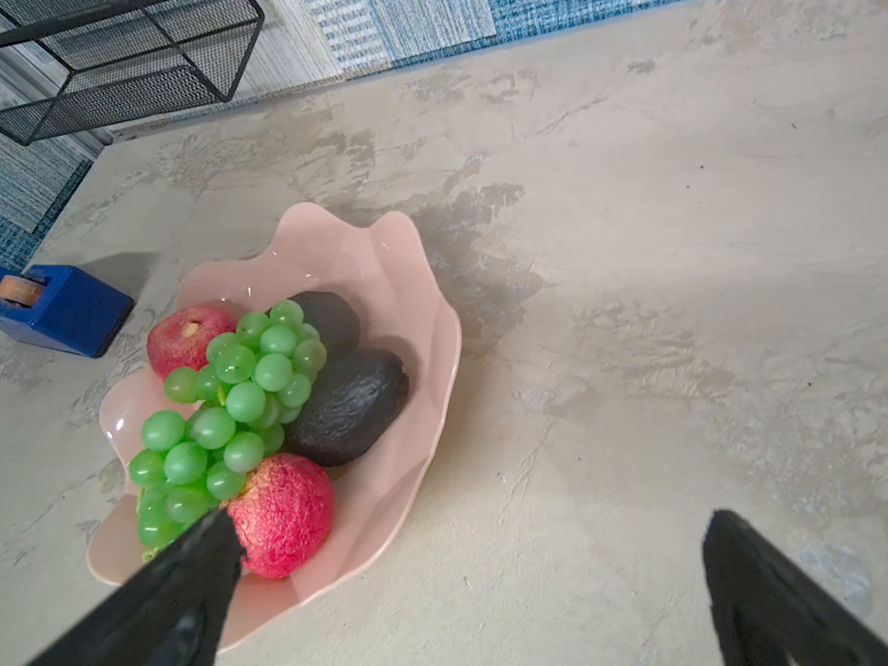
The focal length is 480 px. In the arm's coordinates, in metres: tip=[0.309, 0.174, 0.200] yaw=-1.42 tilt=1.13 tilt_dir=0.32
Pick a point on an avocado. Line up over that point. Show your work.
Avocado: pixel (358, 397)
Where the gripper would land: (590, 604)
Gap right in the image ≈ -0.113 m
Gap up in the image ≈ 0.095 m
Image right, in the arm's axes = (cos(yaw), sin(yaw)) = (cos(-1.42), sin(-1.42)) = (0.150, -0.989)
Image up, in the arm's axes = (-sin(yaw), cos(yaw)) = (0.989, 0.150)
Move = gap right × image right + gap up × image up = -0.113 × (0.150, -0.989) + 0.095 × (0.989, 0.150) = (0.077, 0.126) m
New position = tip + move = (0.309, 0.174) + (0.077, 0.126) = (0.386, 0.300) m
Length of the move = √(0.077² + 0.126²) = 0.148 m
Lined up before moving (within 0.02 m)? 0.148 ≥ 0.02, so no
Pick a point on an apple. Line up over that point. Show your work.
Apple: pixel (178, 338)
Where the gripper would land: (590, 604)
Gap right in the image ≈ -0.241 m
Gap up in the image ≈ 0.142 m
Image right, in the arm's axes = (cos(yaw), sin(yaw)) = (cos(-1.42), sin(-1.42)) = (0.150, -0.989)
Image up, in the arm's axes = (-sin(yaw), cos(yaw)) = (0.989, 0.150)
Move = gap right × image right + gap up × image up = -0.241 × (0.150, -0.989) + 0.142 × (0.989, 0.150) = (0.104, 0.260) m
New position = tip + move = (0.309, 0.174) + (0.104, 0.260) = (0.413, 0.434) m
Length of the move = √(0.104² + 0.260²) = 0.280 m
Lined up before moving (within 0.02 m)? 0.280 ≥ 0.02, so no
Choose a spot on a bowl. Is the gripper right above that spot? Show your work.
Bowl: pixel (367, 265)
Where the gripper would land: (590, 604)
Gap right in the image ≈ -0.127 m
Gap up in the image ≈ 0.197 m
Image right, in the arm's axes = (cos(yaw), sin(yaw)) = (cos(-1.42), sin(-1.42)) = (0.150, -0.989)
Image up, in the arm's axes = (-sin(yaw), cos(yaw)) = (0.989, 0.150)
Move = gap right × image right + gap up × image up = -0.127 × (0.150, -0.989) + 0.197 × (0.989, 0.150) = (0.176, 0.155) m
New position = tip + move = (0.309, 0.174) + (0.176, 0.155) = (0.485, 0.329) m
Length of the move = √(0.176² + 0.155²) = 0.235 m
Lined up (within 0.02 m)? 0.235 ≥ 0.02, so no
